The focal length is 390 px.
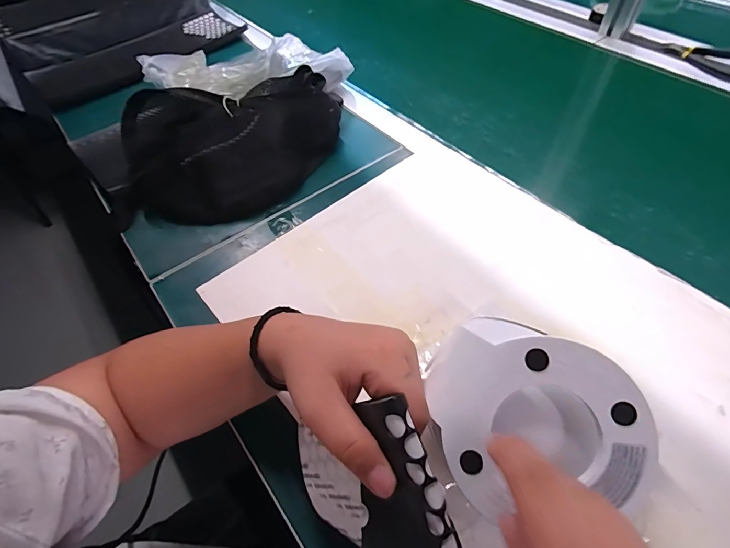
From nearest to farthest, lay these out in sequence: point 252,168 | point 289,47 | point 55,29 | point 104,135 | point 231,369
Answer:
point 231,369, point 252,168, point 104,135, point 289,47, point 55,29

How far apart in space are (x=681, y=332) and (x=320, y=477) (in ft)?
1.080

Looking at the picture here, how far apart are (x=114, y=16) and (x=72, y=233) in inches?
48.78

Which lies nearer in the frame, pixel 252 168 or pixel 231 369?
pixel 231 369

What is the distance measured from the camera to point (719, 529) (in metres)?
0.259

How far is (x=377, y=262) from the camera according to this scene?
0.402 m

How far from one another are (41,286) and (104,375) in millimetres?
1957

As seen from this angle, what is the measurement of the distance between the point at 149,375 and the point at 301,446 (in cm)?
12.5

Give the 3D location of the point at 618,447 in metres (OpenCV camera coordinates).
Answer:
(0.114, 0.078, 0.177)

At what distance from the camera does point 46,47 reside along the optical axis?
2.277 feet

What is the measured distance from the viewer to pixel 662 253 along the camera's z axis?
0.399 m

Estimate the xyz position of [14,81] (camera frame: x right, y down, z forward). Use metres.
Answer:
(-1.013, -0.555, 1.138)

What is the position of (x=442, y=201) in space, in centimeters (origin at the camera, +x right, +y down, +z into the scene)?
(8.8, -8.2, 44.7)

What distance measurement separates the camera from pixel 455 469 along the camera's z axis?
0.189 m

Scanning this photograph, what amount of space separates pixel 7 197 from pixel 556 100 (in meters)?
1.977

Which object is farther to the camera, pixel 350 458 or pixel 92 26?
pixel 92 26

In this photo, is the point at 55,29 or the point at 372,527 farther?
the point at 55,29

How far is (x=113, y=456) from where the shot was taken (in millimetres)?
263

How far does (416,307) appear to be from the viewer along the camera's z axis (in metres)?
0.367

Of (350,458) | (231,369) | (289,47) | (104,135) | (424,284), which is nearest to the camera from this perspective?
(350,458)

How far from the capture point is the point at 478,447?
188 millimetres

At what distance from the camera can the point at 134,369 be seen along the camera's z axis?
11.49 inches

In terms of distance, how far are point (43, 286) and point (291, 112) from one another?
1915 millimetres
